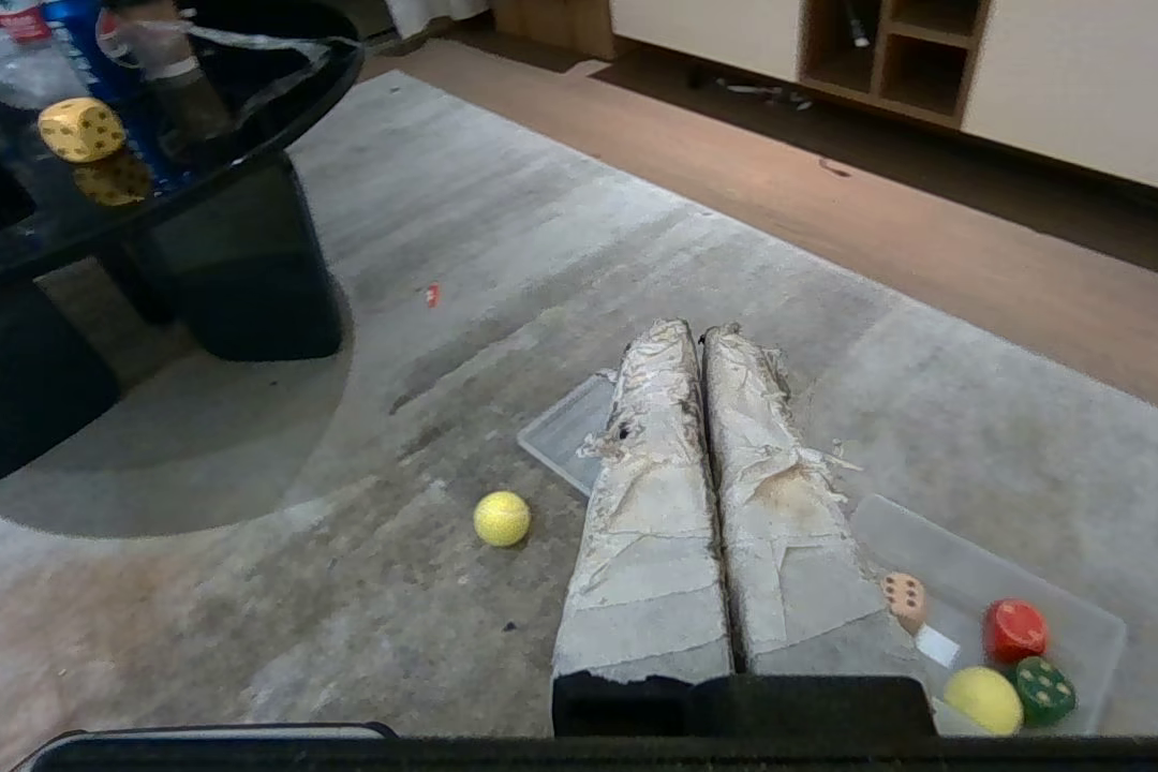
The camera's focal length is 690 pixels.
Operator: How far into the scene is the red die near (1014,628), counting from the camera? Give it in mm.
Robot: Roughly 670 mm from the viewpoint.
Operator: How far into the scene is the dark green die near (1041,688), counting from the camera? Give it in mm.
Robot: Roughly 627 mm from the viewpoint.
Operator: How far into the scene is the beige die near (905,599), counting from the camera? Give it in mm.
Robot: Roughly 702 mm from the viewpoint.
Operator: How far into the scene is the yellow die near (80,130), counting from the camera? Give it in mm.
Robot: Roughly 704 mm from the viewpoint.
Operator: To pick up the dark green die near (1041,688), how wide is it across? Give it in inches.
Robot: roughly 1.9 in
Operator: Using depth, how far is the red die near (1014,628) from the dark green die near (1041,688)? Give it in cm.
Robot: They're about 5.9 cm apart.
